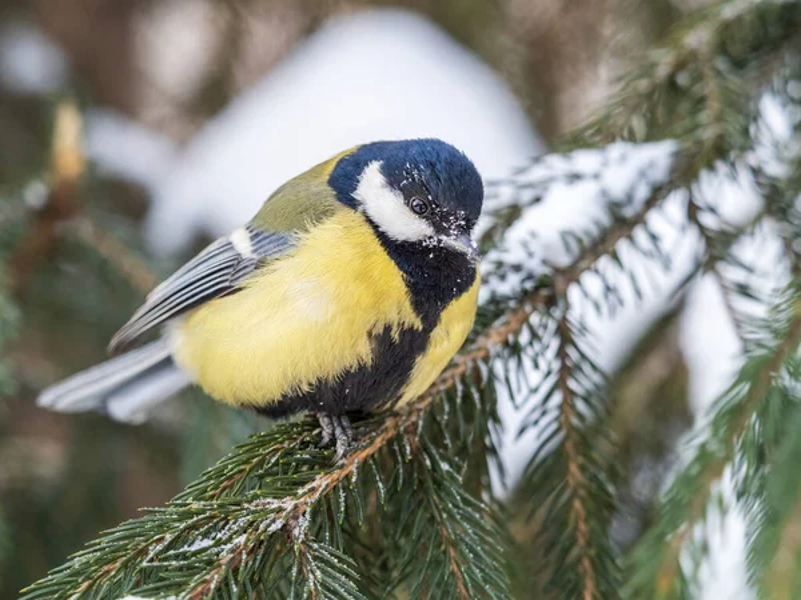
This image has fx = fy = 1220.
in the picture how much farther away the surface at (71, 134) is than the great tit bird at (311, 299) approx. 83 mm
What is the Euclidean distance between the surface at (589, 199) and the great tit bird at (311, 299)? approx. 82 mm
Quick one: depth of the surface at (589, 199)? approx. 324 mm
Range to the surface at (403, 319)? approx. 295 mm
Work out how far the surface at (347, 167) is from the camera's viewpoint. approx. 325 mm
